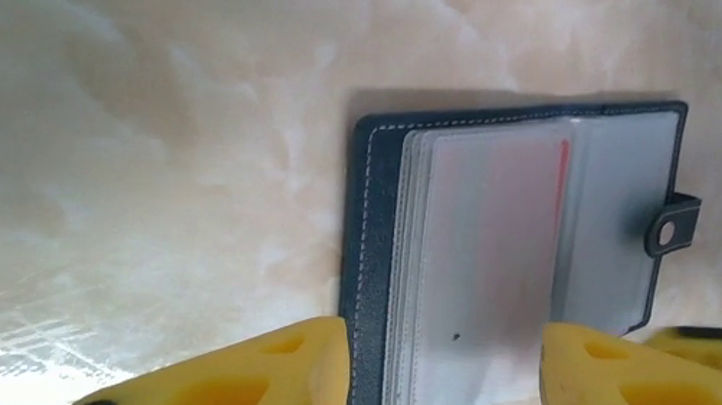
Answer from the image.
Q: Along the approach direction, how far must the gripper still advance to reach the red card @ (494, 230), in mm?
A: The red card @ (494, 230): 77 mm.
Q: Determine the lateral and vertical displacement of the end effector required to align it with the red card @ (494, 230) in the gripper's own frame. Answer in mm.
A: Move 15 mm to the right and 30 mm down.
